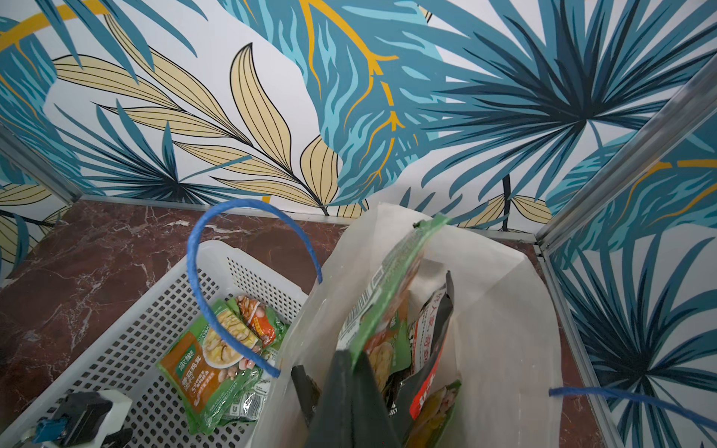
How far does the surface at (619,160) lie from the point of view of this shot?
0.429 metres or so.
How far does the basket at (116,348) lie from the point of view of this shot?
0.363 metres or so.
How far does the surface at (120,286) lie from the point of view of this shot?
0.506 metres or so.
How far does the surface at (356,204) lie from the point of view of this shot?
0.599 metres or so.
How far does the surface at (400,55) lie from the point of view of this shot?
0.361 metres or so.
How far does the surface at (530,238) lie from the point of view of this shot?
0.604 metres or so.
